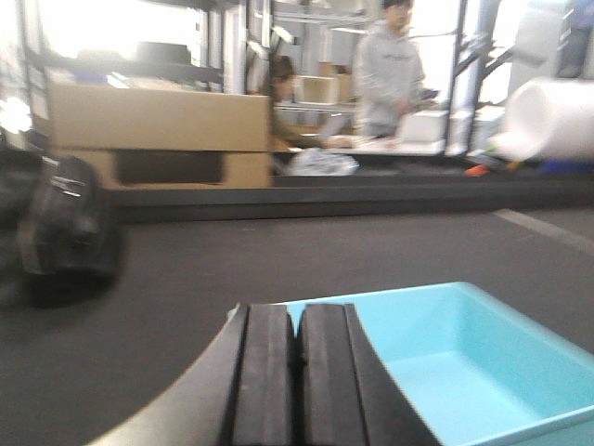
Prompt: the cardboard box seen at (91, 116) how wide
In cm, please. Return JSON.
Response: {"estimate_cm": 13.1}

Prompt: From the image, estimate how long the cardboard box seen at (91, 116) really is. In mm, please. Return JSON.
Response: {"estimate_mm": 468}

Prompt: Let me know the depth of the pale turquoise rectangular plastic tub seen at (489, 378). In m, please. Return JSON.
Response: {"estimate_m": 0.571}

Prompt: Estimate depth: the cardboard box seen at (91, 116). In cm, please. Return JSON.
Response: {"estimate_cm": 98.5}

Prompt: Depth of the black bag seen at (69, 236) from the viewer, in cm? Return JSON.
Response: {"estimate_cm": 67.5}

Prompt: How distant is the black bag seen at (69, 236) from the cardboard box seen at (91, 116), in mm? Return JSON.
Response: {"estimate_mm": 400}

